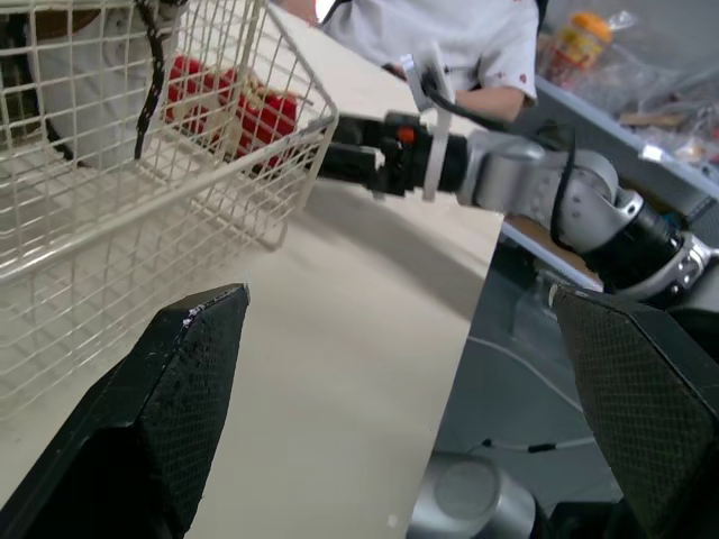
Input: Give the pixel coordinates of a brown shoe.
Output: The camera can't see the brown shoe from here.
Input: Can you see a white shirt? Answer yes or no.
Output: Yes
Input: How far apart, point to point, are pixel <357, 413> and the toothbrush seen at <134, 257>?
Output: I don't see a toothbrush.
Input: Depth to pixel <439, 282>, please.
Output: 36.9 cm
